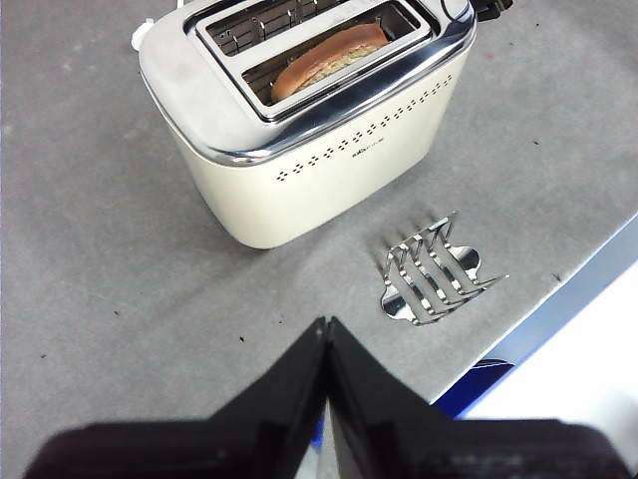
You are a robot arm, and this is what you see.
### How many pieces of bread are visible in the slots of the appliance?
One piece

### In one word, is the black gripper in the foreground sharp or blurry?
Blurry

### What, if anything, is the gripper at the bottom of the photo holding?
Nothing visible

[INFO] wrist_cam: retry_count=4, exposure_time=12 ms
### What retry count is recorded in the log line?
The recorded retry count is 4.

### Need depth of point column 296, row 97 from the camera. [centimeters] Round it. Digits only.
31

### Which has the larger depth value, point column 24, row 219 or the toaster seen at column 329, row 169?
point column 24, row 219

